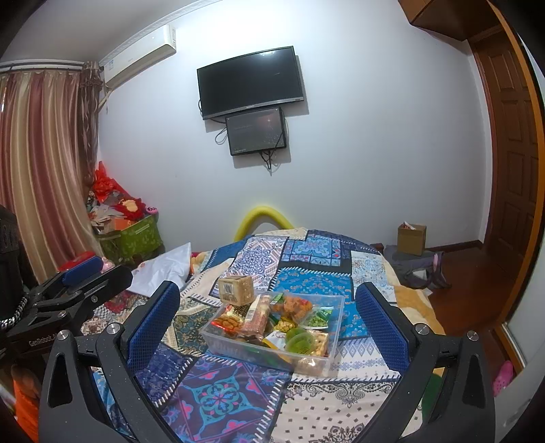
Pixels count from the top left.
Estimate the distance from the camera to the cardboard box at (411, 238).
1.13 m
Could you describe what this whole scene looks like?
This is a room with pale walls, where a surface covered with a patchwork-patterned cloth holds a clear plastic bin full of colorful packaged items. Two dark screens and a white air conditioner are mounted on the walls, with a striped curtain on the left and a dark wooden door on the right. Black gripper parts with blue pads frame the view from both sides.
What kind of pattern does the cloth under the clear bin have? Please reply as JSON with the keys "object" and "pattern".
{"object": "cloth", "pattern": "patchwork of ornate floral and geometric designs"}
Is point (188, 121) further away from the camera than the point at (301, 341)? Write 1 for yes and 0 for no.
1
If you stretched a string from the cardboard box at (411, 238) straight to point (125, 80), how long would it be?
2.77 m
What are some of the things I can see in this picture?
You can see two wall-mounted screens, an air conditioner, a curtain, a wooden door, a clear bin of packaged items, cardboard boxes, a patterned cloth and a black gripper with blue pads.
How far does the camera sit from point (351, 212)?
1.45 m
